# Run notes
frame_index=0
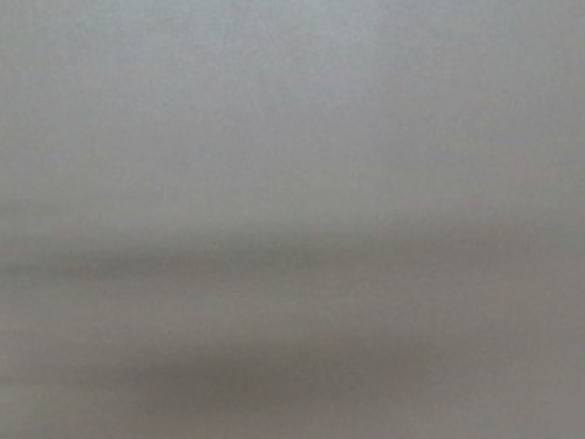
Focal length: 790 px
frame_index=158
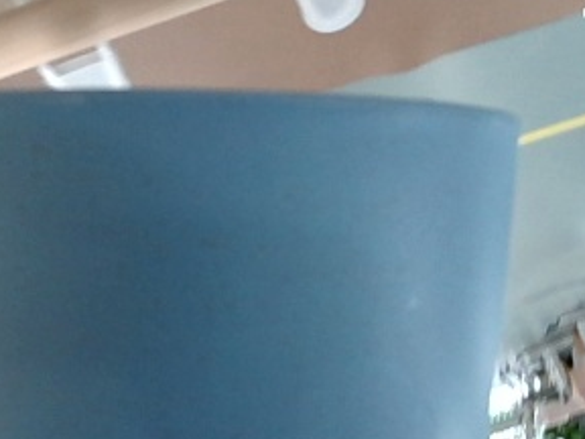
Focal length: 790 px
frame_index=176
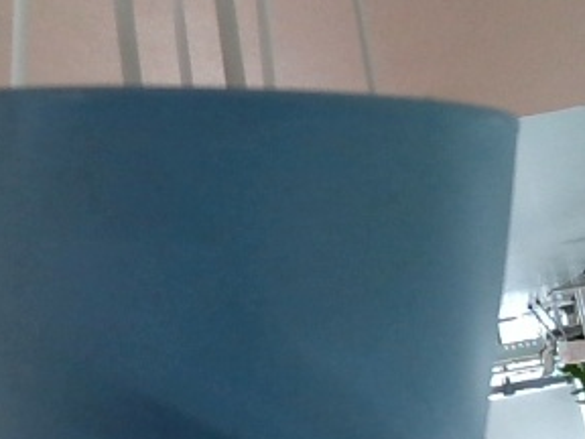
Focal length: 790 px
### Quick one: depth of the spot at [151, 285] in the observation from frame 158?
7.4 cm

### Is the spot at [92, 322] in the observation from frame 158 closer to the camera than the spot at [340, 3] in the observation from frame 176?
Yes

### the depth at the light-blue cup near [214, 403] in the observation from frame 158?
7.7 cm

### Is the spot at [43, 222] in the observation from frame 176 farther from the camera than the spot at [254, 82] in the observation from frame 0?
No

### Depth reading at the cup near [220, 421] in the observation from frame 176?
7.8 cm

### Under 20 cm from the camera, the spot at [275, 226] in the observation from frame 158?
Yes

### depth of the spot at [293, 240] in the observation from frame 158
7.5 cm

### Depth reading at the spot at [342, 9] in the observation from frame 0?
54.5 cm

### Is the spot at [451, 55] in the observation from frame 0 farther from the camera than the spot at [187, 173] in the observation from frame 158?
Yes

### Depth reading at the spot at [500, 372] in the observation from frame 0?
59.2 cm

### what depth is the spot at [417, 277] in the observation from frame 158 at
8.2 cm

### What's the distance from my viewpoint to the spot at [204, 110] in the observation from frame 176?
7.2 cm

